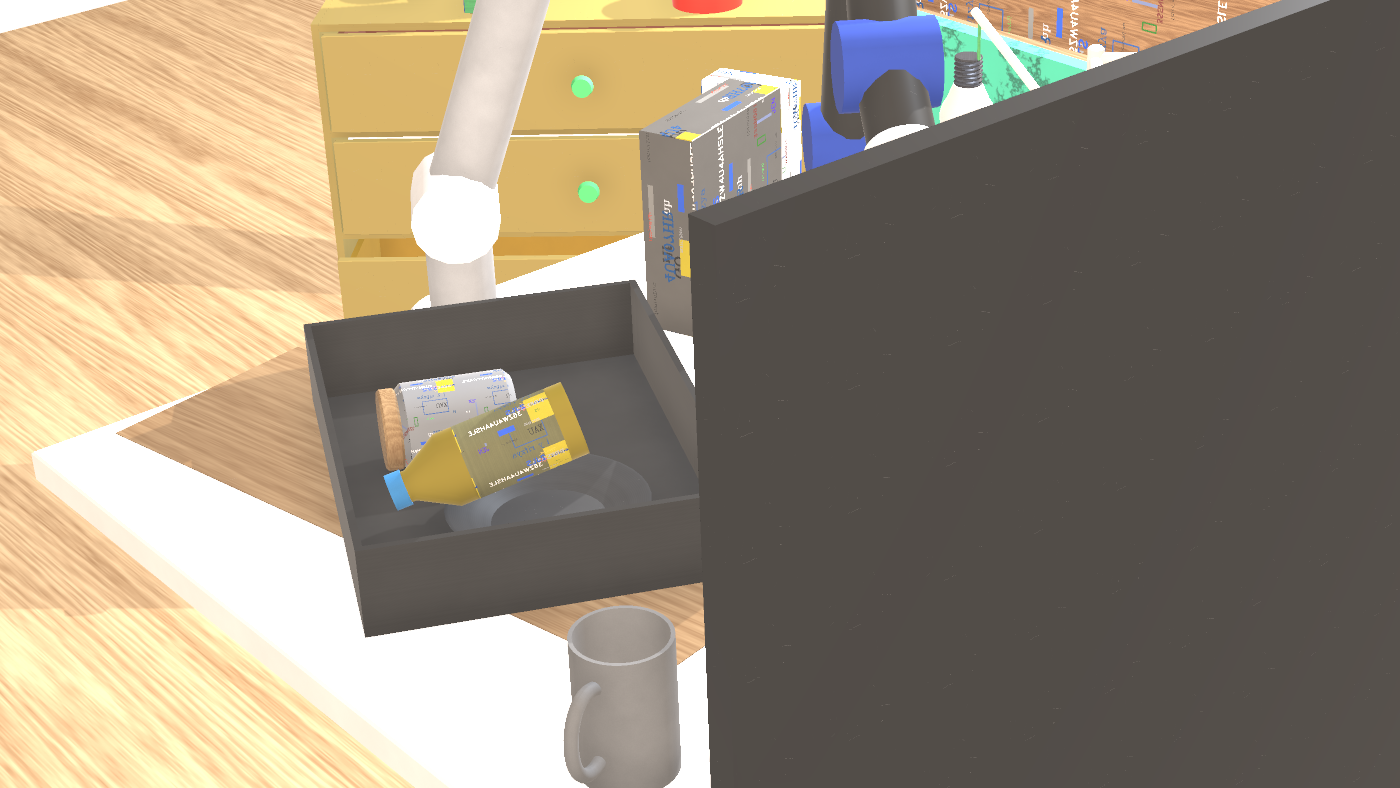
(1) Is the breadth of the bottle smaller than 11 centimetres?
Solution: Yes.
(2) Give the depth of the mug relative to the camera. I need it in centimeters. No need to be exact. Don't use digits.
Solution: One hundred forty-seven centimetres.
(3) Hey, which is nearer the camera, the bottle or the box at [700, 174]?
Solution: The bottle.
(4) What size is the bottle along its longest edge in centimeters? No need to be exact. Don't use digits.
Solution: Sixteen centimetres.
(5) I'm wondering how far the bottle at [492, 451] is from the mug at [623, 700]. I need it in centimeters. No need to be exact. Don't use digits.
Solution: Thirty-six centimetres.
